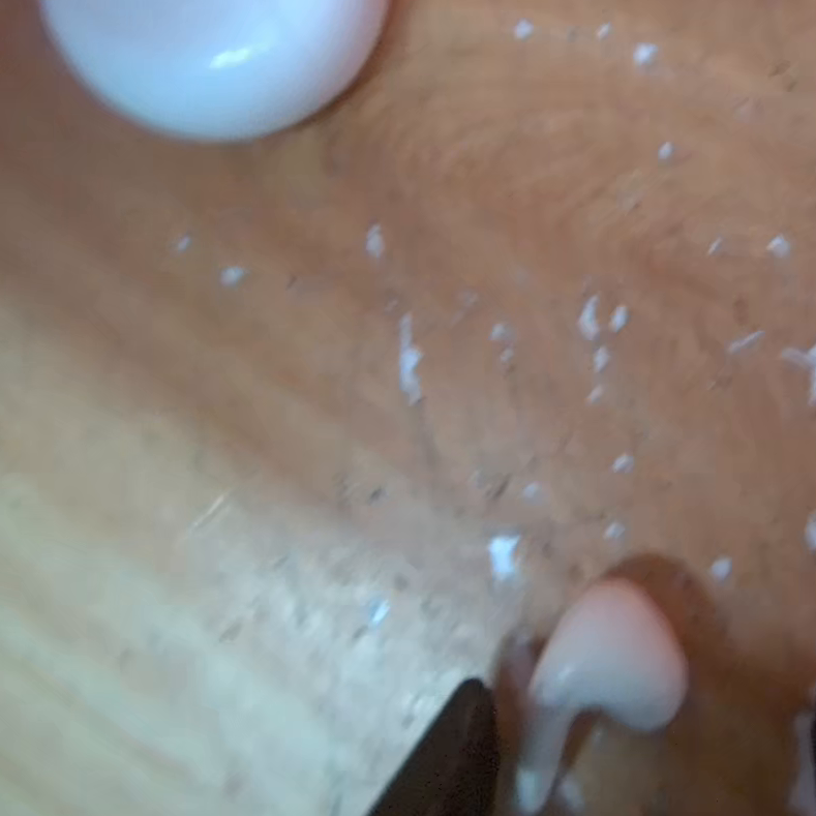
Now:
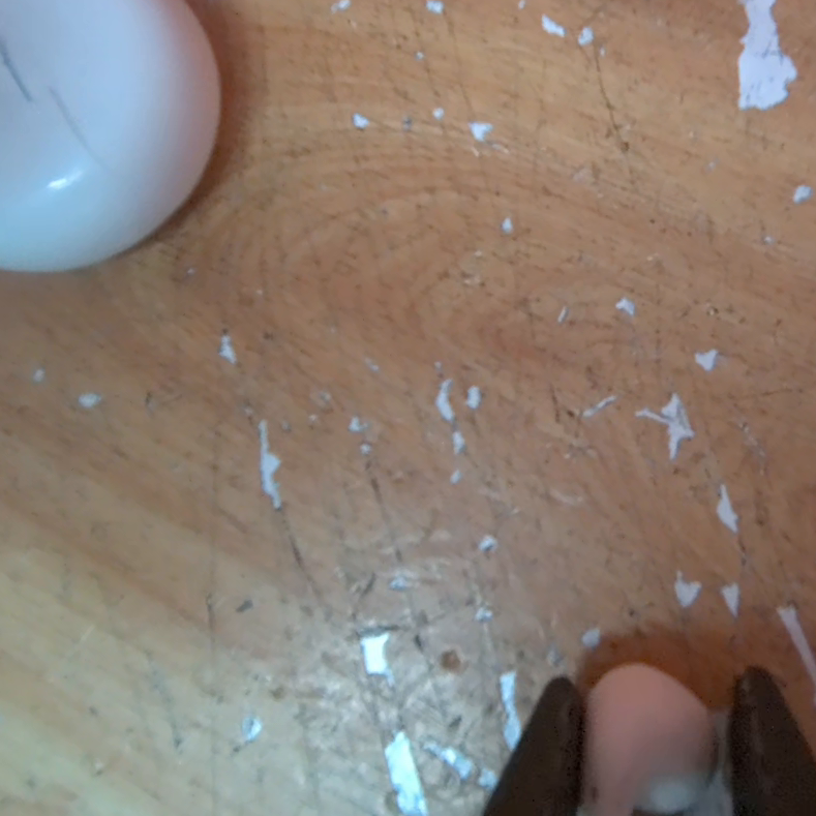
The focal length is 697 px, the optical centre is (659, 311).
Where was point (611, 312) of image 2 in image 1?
[764, 250]
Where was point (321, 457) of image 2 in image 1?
[462, 358]
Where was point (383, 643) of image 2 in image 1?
[511, 548]
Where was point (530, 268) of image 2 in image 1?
[685, 196]
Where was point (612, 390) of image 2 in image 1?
[759, 326]
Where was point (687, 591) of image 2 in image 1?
out of view
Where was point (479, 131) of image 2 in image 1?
[643, 54]
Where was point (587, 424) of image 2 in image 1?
[732, 357]
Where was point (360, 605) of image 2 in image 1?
[491, 508]
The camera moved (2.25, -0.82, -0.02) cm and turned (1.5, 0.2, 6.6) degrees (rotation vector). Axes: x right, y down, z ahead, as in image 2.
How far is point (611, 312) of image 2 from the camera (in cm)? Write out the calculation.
Same point in image 1: (764, 250)
Lens distortion: small
Corrected for the turn = (764, 250) rotated by (-1.5, -0.2, -6.6) degrees = (755, 257)
Disparity in x = 755 - 611 = 144 px
Pixels from centre = 755 - 659 = 96 px
Depth = (focal length · move right - pixels from centre · move ahead) / disparity = (697 · 2.25 - 96 · (-0.02)) / 144 = (1568.25 - (-1.92)) / 144 = 1570.17 / 144 = 10.9 cm
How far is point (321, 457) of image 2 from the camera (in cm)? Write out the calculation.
Same point in image 1: (462, 358)
Lens distortion: small, but non-square pixels can throw off triangulation
Estimated depth ≈ 10.8 cm
